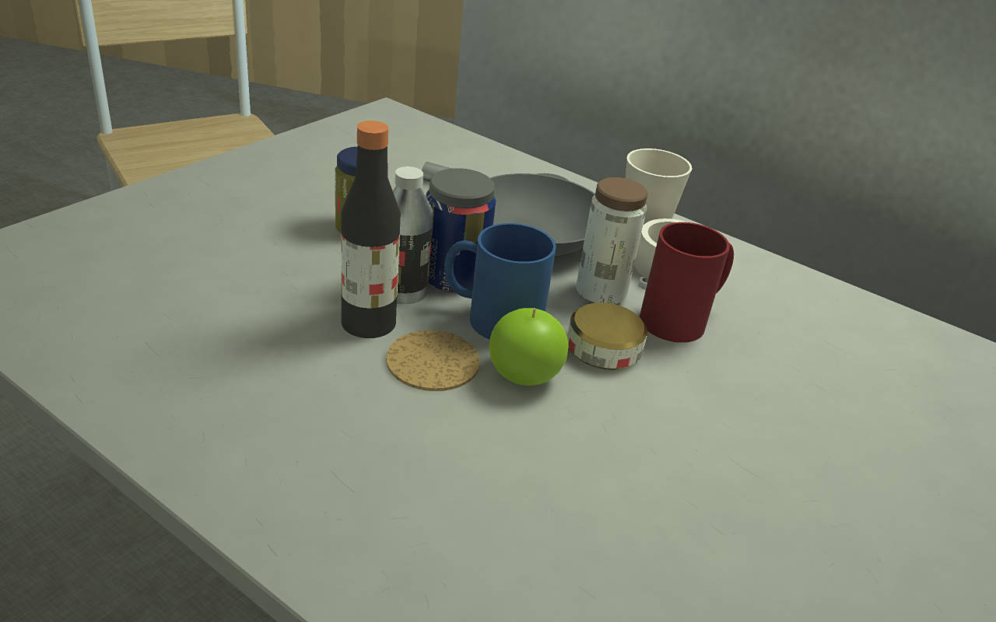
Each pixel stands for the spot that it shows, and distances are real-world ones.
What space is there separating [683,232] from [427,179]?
0.42 meters

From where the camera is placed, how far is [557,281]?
3.480 ft

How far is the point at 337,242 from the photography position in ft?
3.55

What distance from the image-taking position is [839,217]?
132.1cm

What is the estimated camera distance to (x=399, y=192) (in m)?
0.92

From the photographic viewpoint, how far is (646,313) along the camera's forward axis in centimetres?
98.8

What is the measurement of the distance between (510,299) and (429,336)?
0.10 meters

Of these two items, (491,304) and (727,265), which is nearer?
(491,304)

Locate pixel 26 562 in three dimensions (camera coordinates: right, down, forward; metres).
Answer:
(-0.943, 0.504, 1.714)

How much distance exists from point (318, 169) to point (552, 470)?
0.65 m

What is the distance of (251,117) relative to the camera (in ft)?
8.14

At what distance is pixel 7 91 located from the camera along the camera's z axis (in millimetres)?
3556

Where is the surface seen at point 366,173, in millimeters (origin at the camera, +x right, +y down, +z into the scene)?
(-128, -133, 831)

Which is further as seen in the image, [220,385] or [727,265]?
[727,265]

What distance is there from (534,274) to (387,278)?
0.504 feet

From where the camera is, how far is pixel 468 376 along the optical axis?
0.88m

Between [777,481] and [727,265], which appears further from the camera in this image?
[727,265]

